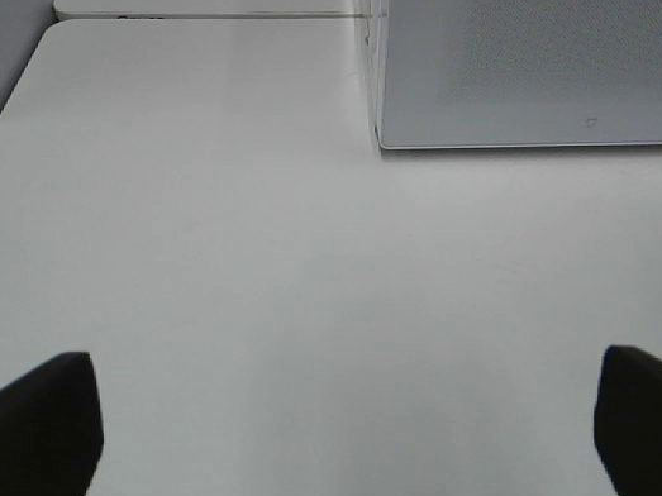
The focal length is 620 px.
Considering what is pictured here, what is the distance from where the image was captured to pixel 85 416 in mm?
116

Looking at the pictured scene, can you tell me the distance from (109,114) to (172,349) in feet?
0.883

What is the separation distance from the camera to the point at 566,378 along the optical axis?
0.381 meters

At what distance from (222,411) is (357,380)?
8.3cm

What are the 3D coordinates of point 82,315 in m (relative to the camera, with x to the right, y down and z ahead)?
(-0.166, 0.045, 0.428)

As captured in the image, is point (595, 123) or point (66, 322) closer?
point (66, 322)

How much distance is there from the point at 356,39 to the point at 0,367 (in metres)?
0.441

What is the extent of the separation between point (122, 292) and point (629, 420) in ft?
1.263

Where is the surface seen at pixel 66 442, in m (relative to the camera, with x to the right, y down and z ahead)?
(-0.045, 0.033, 0.109)

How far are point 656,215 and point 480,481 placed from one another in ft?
0.828

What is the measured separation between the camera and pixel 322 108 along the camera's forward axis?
569 millimetres

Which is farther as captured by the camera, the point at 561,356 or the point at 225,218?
the point at 225,218

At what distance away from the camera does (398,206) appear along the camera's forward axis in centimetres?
48.4

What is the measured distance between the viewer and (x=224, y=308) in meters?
0.428

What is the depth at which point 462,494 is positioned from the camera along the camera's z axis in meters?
0.341

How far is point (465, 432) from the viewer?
0.364 m

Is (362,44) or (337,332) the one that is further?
(362,44)

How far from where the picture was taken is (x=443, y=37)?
0.432m

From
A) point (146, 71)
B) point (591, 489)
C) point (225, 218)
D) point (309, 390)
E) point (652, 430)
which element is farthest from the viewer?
point (146, 71)

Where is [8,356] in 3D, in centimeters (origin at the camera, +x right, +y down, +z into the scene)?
(-20.5, 6.8, 40.9)

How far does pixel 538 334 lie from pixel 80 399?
34.0cm

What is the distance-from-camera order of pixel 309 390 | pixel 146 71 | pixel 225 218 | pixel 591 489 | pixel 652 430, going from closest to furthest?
1. pixel 652 430
2. pixel 591 489
3. pixel 309 390
4. pixel 225 218
5. pixel 146 71

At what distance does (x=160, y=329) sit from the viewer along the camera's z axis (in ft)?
1.374
